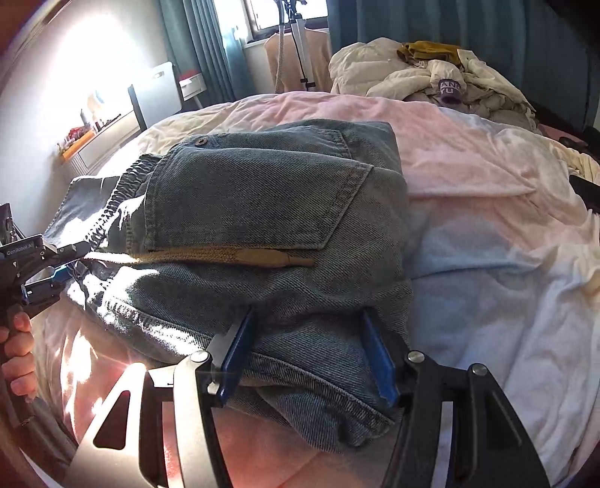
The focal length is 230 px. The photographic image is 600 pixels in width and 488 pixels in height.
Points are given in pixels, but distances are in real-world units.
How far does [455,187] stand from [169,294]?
26.3cm

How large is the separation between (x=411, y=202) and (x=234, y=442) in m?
0.235

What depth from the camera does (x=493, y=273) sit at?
14.2cm

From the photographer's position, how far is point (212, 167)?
14.2 centimetres

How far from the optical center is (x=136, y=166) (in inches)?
8.41

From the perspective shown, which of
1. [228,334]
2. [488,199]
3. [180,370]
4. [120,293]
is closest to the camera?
[180,370]

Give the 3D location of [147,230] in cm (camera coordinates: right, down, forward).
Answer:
(-12.0, -1.7, 14.5)

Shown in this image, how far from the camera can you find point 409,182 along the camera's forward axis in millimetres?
204

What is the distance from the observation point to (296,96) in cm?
37.1

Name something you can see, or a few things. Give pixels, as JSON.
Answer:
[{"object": "teal curtain", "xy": [525, 33]}, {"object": "tripod", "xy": [300, 45]}]

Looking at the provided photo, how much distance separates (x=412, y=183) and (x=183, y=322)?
0.225 m

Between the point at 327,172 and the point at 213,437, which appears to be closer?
the point at 213,437

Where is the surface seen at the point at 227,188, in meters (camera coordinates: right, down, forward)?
(-0.050, -0.042, 0.139)

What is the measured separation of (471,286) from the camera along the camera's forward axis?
142 millimetres

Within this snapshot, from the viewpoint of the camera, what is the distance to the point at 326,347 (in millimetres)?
102

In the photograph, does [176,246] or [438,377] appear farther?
[176,246]

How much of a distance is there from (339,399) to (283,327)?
0.045m

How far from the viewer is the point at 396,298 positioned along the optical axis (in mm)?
123
